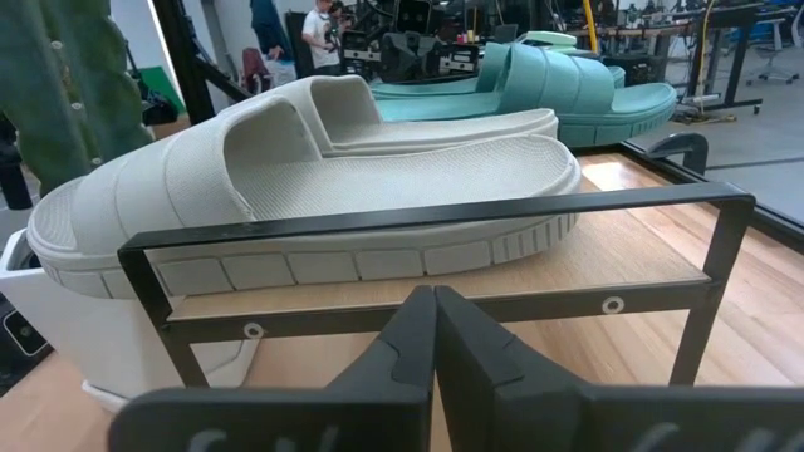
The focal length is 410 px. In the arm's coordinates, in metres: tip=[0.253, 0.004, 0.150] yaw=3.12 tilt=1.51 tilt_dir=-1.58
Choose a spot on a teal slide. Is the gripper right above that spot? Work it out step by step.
Teal slide: pixel (607, 113)
Spot straight below the gripper: below the picture
Offset right in the picture ≈ 0.135 m
Offset up in the picture ≈ 0.197 m
Picture right, in the arm's axes = (cos(yaw), sin(yaw)) = (cos(3.12), sin(3.12)) = (-1.000, 0.022)
Picture up, in the arm's axes = (-sin(yaw), cos(yaw)) = (-0.022, -1.000)
Move = offset right × picture right + offset up × picture up = 0.135 × (-1.000, 0.022) + 0.197 × (-0.022, -1.000) = (-0.139, -0.194) m
New position = tip + move = (0.253, 0.004) + (-0.139, -0.194) = (0.114, -0.190) m
Length of the move = √((-0.139)² + (-0.194)²) = 0.239 m
Lined up (within 0.02 m)? 0.239 ≥ 0.02, so no
